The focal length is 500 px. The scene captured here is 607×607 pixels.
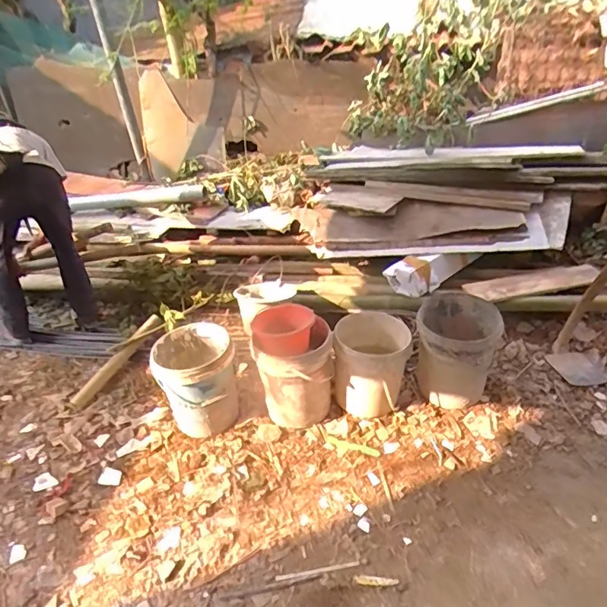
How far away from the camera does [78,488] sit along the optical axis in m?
1.79

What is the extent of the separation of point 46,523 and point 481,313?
1.77m

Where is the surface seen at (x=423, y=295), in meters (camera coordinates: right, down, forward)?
(0.565, -0.038, 2.352)

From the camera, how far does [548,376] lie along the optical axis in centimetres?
206.6

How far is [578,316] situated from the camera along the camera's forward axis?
6.936ft

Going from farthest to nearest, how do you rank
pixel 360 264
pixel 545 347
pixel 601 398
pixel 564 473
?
pixel 360 264 > pixel 545 347 > pixel 601 398 > pixel 564 473

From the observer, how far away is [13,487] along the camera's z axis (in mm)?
1794

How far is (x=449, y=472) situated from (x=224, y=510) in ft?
2.57

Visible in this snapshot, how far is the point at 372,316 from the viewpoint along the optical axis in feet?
6.49

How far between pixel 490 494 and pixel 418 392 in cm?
50.3

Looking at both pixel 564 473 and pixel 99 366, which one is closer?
pixel 564 473

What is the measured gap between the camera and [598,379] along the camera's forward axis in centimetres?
203.5

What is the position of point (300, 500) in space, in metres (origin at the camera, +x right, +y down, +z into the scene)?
(-0.009, 0.670, 1.701)

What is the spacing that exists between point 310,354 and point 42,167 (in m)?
1.33

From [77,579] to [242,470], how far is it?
23.43 inches

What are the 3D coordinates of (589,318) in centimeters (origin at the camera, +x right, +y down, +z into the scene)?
(130.9, 6.8, 228.1)

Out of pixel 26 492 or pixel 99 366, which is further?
pixel 99 366

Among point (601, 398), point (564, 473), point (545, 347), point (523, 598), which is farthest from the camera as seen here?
point (545, 347)

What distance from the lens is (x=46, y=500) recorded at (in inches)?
69.10

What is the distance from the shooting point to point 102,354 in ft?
7.63

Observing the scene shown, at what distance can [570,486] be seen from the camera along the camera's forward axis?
1.66 m

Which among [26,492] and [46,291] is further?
[46,291]

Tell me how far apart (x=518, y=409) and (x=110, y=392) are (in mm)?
1689
